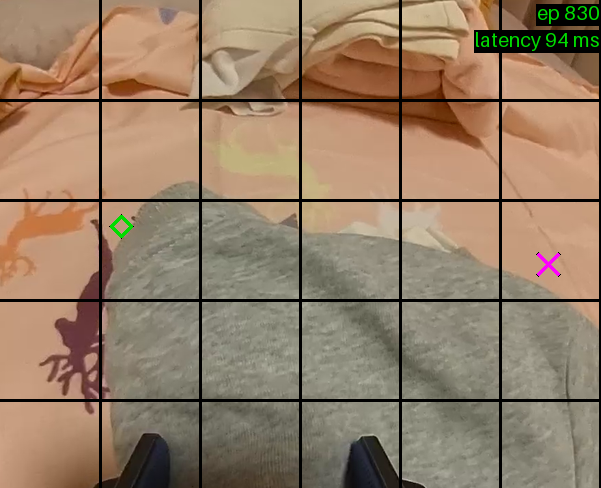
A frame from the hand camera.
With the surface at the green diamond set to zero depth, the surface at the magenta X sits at 6 cm.
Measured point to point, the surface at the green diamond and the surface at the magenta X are 29 cm apart.
